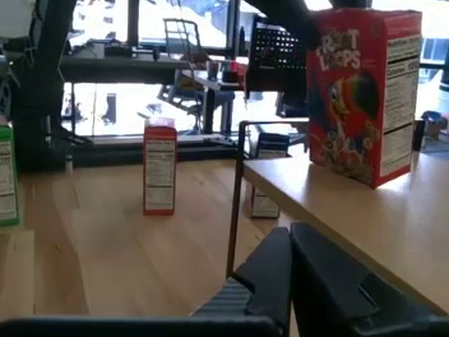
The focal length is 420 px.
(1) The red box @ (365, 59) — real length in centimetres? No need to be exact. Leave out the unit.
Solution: 12
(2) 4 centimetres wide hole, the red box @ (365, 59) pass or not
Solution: No
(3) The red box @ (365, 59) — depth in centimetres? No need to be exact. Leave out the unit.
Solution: 28
